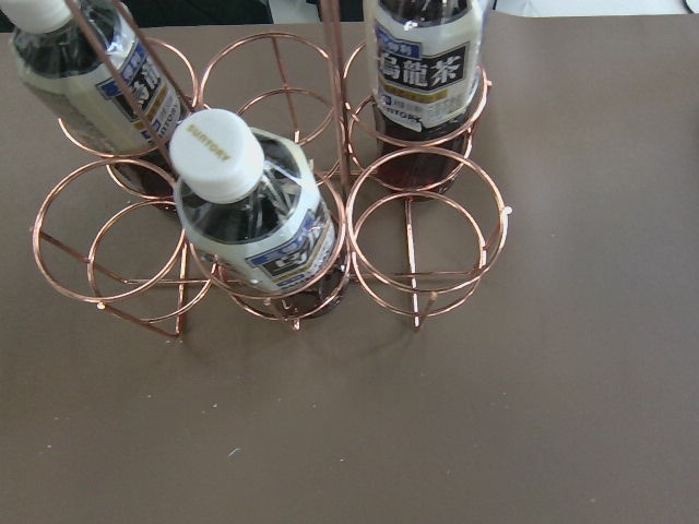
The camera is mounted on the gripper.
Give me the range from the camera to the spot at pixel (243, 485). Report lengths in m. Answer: about 0.347 m
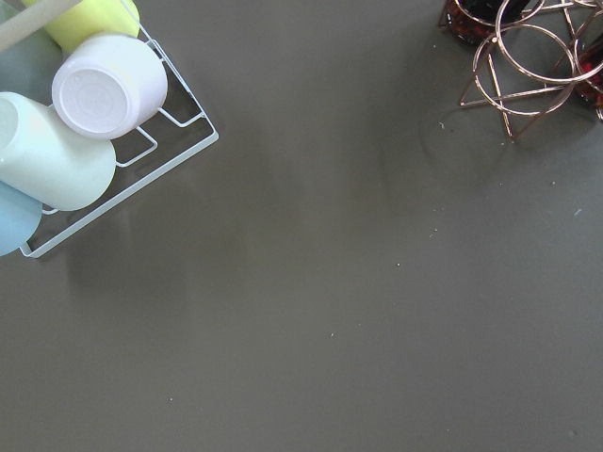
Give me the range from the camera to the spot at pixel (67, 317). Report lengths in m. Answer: about 0.434 m
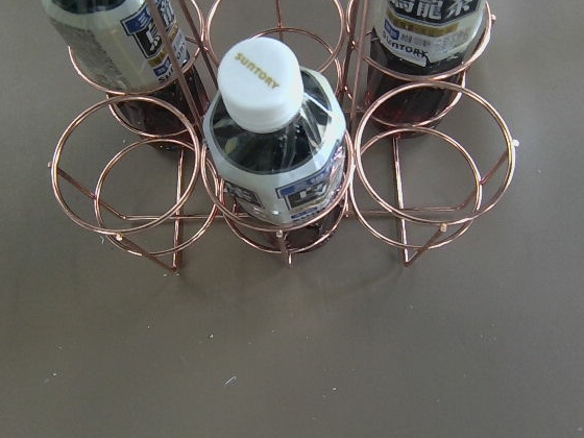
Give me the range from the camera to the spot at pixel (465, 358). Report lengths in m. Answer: about 0.348 m
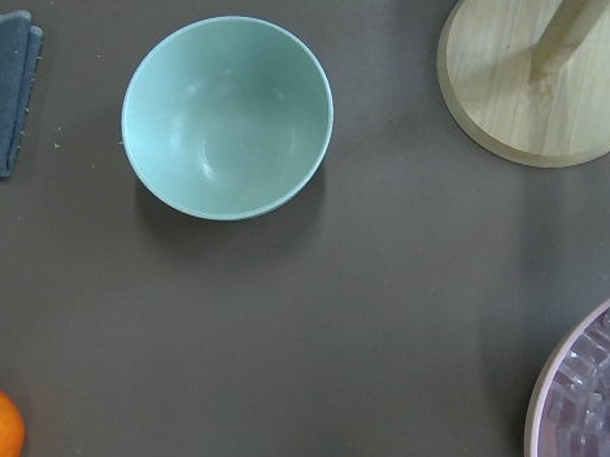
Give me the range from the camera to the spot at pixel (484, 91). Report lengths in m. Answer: about 0.419 m
